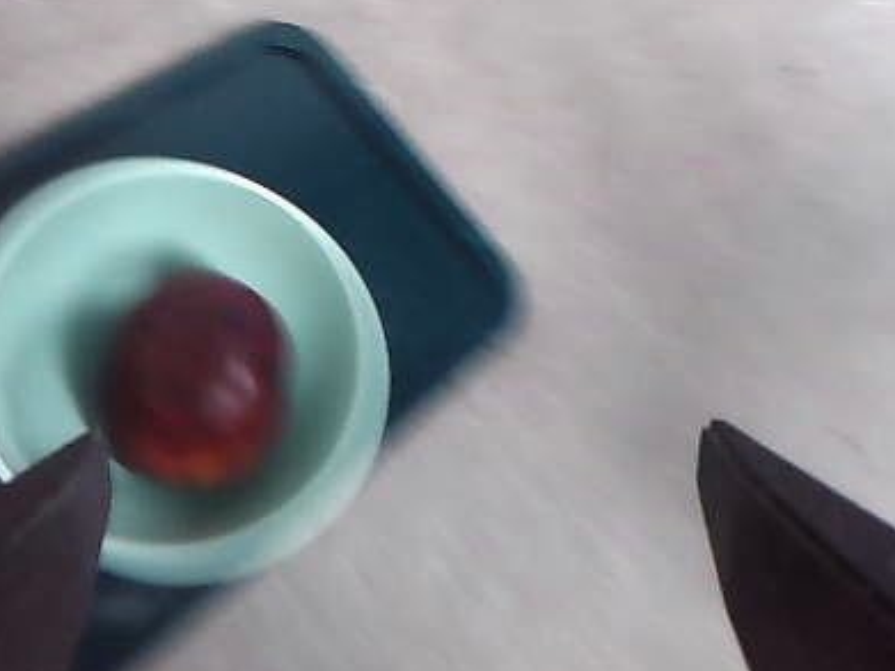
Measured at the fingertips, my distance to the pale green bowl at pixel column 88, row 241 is 242 millimeters.
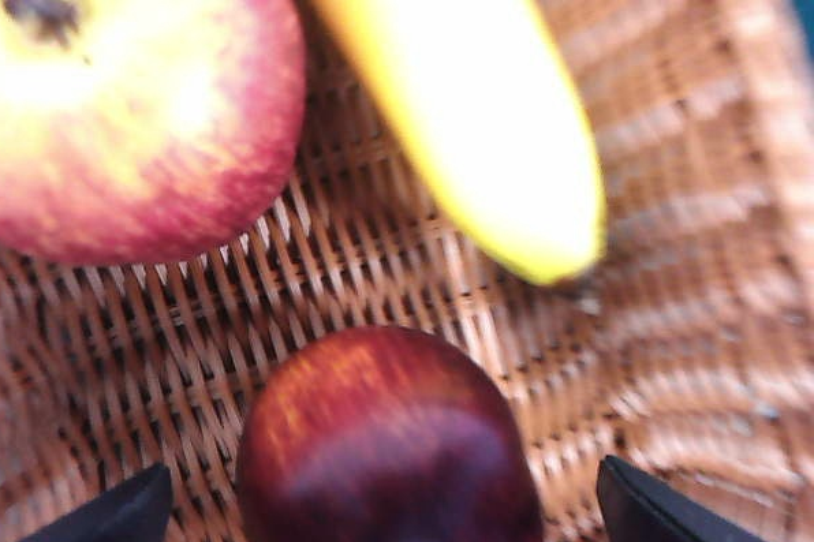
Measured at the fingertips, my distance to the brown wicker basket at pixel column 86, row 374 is 84 millimeters.
